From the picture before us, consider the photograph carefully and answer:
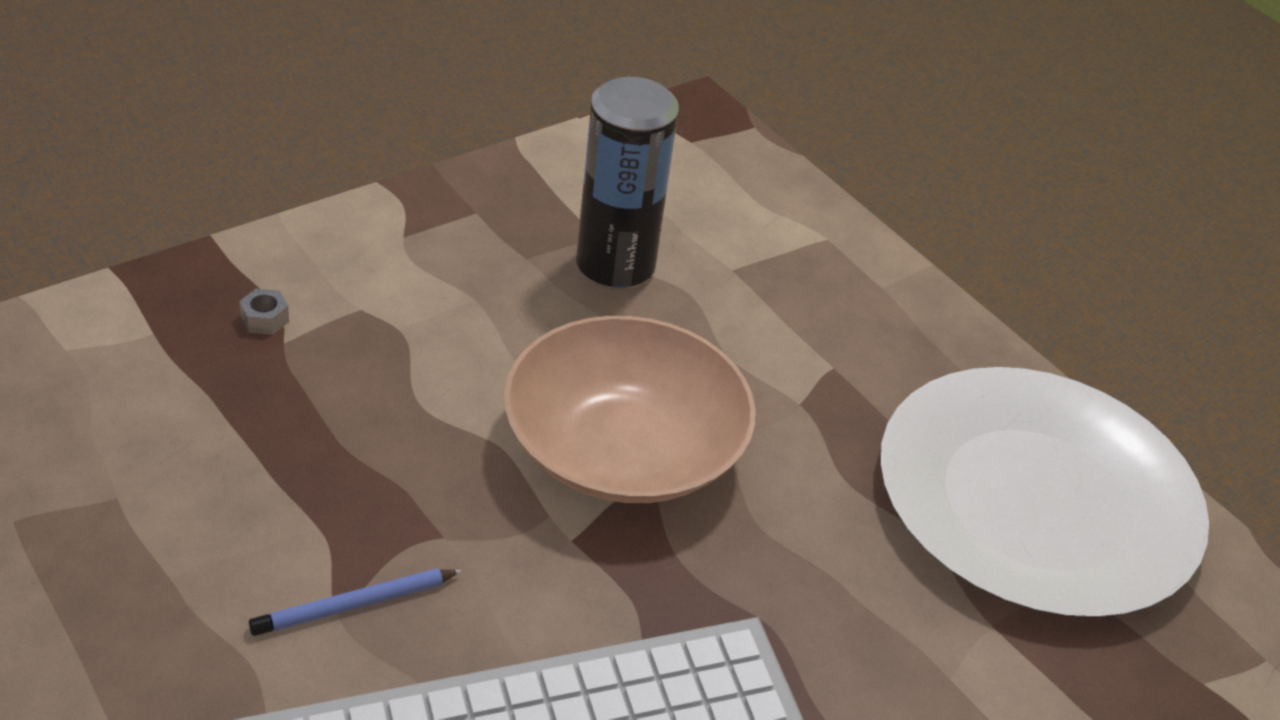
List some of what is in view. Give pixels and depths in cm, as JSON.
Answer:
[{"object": "bowl", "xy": [629, 408], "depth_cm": 91.4}, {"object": "pen", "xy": [349, 601], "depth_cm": 78.7}]

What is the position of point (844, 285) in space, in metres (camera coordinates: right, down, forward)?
(0.137, -0.050, 1.024)

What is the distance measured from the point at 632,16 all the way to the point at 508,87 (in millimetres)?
353

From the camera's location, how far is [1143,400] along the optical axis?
90.14 inches

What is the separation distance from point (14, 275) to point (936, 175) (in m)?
1.50

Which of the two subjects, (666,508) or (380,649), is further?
(666,508)

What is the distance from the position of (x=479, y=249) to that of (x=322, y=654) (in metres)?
0.33

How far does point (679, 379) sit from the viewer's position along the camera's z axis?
0.92 meters

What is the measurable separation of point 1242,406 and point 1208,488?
0.20 meters

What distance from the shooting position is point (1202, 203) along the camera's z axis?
267.4 centimetres

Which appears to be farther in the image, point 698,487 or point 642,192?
point 642,192

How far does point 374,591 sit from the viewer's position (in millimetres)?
792

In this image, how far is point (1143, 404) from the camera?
228.3 cm

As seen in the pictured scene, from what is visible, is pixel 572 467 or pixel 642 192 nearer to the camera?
pixel 572 467

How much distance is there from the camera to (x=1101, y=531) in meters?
0.88

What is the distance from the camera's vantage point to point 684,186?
1.08m

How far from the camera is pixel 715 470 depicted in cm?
85.9

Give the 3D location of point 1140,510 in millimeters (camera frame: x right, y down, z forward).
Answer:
(293, 88, 894)
